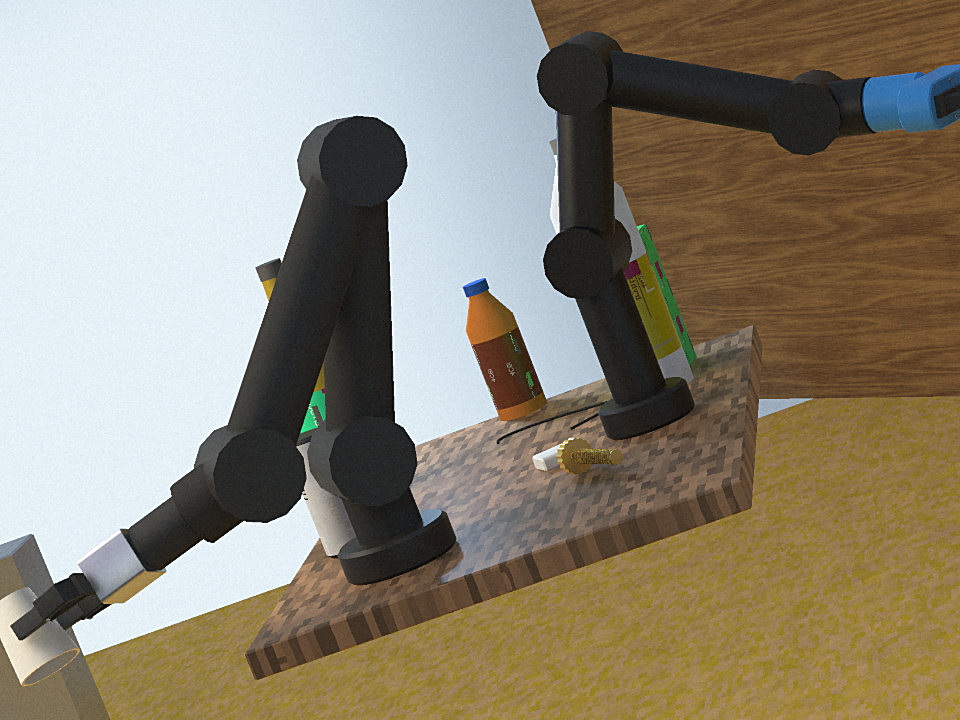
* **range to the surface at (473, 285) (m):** 3.56
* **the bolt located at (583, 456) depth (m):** 3.06
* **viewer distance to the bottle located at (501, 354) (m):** 3.56
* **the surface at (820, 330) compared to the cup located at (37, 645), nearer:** cup located at (37, 645)
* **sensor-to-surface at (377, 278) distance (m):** 2.94
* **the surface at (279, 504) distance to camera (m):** 2.81
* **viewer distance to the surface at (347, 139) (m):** 2.91
